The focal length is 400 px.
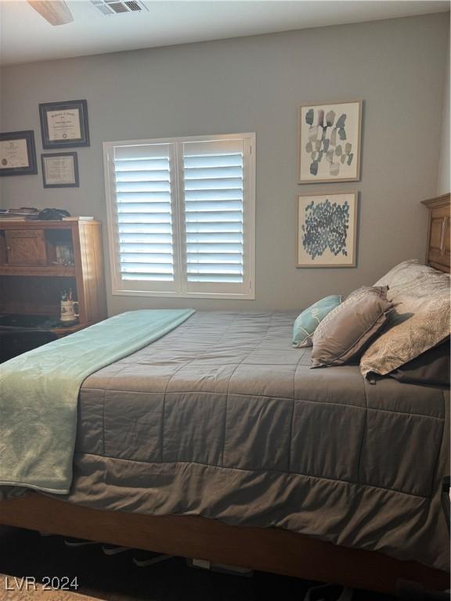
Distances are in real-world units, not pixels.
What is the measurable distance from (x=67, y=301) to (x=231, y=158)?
1685mm

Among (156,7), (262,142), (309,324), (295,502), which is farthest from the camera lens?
(262,142)

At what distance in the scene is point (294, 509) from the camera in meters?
1.36

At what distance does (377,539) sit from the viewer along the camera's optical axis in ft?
4.24

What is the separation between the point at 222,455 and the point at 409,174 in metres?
2.24

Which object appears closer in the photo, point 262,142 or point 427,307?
point 427,307

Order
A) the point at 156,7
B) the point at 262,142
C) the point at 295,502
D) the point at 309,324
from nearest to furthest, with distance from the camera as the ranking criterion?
the point at 295,502
the point at 309,324
the point at 156,7
the point at 262,142

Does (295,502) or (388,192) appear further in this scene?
(388,192)

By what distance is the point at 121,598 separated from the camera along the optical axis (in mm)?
1512

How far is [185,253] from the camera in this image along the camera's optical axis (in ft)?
10.3

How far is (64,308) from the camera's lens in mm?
3139

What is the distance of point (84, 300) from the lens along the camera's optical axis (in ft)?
10.1

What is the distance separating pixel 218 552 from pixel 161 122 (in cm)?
279

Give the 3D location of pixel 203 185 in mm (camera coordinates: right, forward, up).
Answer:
(-161, 2980, 860)

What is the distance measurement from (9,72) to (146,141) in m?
1.36

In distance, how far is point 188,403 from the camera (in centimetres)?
147

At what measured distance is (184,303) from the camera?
10.6 feet

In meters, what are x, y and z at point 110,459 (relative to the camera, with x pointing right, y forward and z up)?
(-0.44, 1.52, -0.61)

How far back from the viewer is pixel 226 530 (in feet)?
4.69

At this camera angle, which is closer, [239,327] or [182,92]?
[239,327]

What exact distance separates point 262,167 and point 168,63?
1.03 metres

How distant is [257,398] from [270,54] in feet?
8.03

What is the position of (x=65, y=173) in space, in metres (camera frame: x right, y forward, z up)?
(-1.32, 3.29, 1.05)
